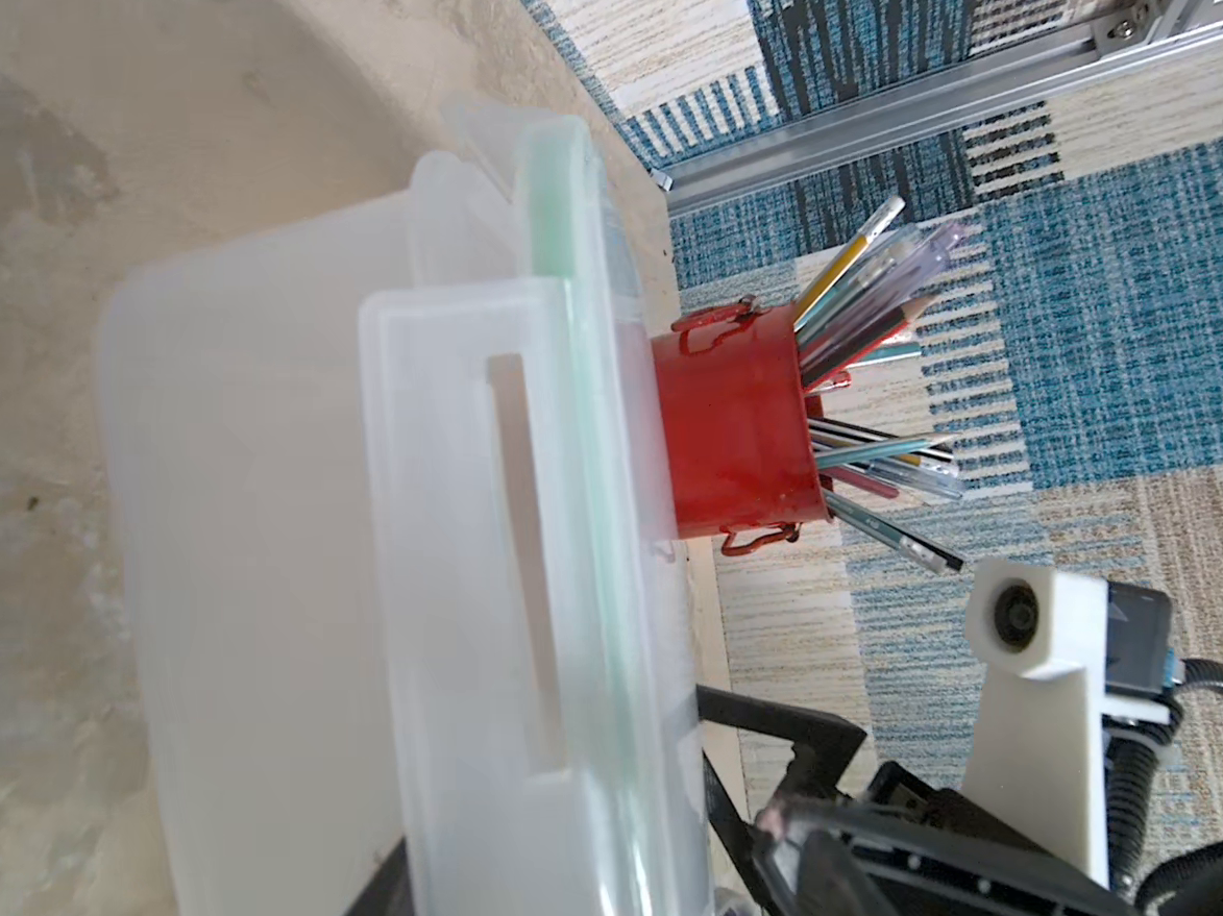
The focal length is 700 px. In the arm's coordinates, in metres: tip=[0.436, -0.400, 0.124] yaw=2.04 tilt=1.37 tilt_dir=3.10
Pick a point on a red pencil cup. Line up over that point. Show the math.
Red pencil cup: pixel (730, 379)
Where the gripper would land: (121, 879)
Error right in the picture ≈ 0.121 m
Error up in the picture ≈ 0.167 m
Picture right, in the arm's axes = (cos(yaw), sin(yaw)) = (cos(2.04), sin(2.04)) = (-0.452, 0.892)
Picture up, in the arm's axes = (-sin(yaw), cos(yaw)) = (-0.892, -0.452)
Move = error right · picture right + error up · picture up = 0.121 · (-0.452, 0.892) + 0.167 · (-0.892, -0.452) = (-0.204, 0.032) m
New position = tip + move = (0.436, -0.400) + (-0.204, 0.032) = (0.232, -0.368) m
Length of the move = √((-0.204)² + 0.032²) = 0.206 m
Lined up before the move (within 0.02 m)? 0.206 ≥ 0.02, so no
